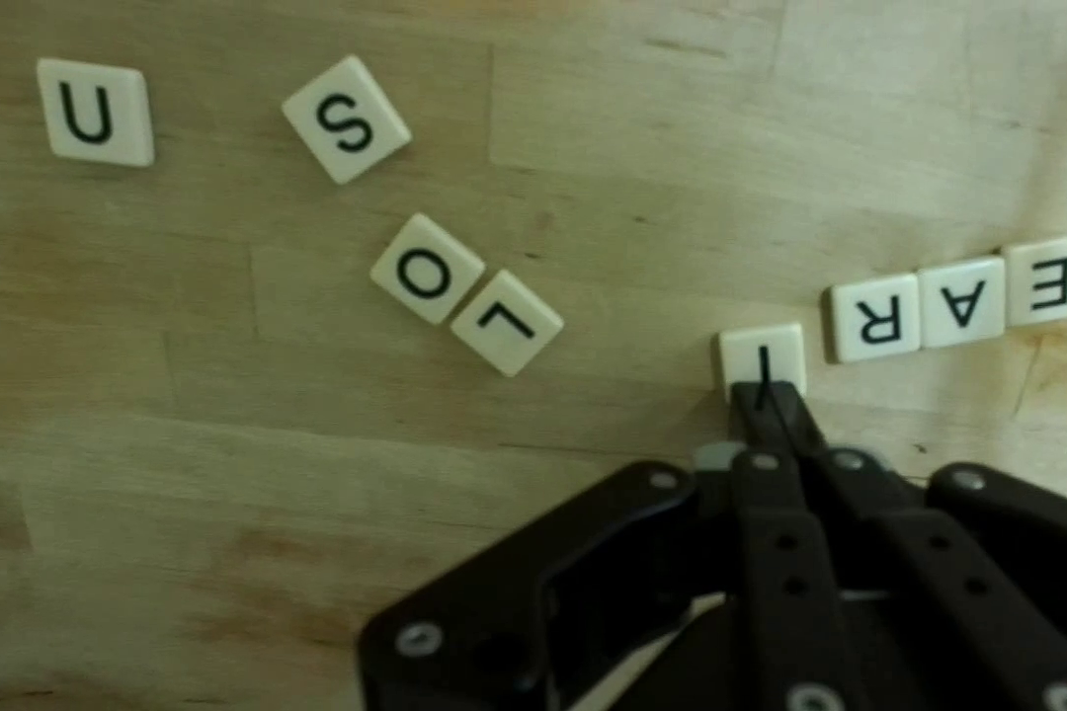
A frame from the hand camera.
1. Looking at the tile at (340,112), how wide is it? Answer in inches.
0.7 in
